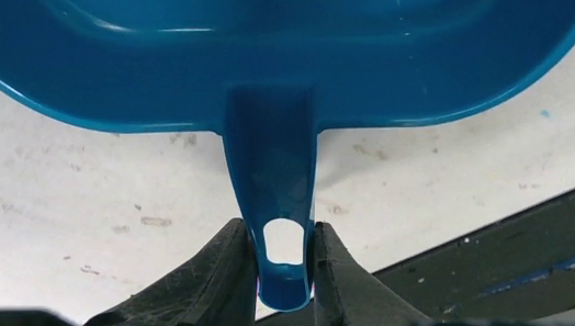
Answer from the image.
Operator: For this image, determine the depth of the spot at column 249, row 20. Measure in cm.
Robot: 11.1 cm
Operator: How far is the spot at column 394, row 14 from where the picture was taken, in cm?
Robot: 10.9 cm
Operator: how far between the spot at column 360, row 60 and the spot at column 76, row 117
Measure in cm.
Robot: 6.2 cm
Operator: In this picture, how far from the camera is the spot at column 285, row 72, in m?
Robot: 0.108 m
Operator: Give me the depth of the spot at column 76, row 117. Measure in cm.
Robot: 9.9 cm
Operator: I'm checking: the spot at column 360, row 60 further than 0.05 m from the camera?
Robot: yes
